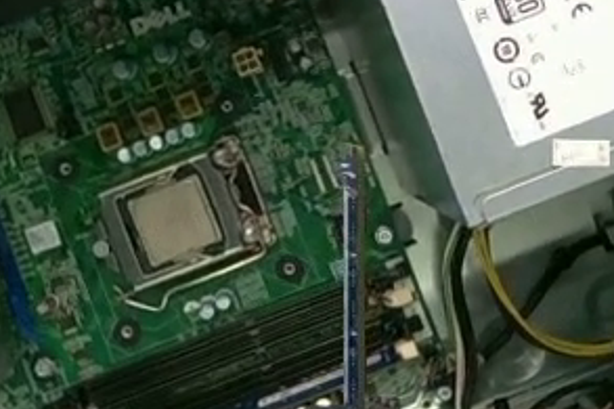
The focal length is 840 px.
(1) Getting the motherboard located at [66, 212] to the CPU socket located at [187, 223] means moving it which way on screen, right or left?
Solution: Right
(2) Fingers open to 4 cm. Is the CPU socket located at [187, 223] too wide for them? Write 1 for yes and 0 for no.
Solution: 1
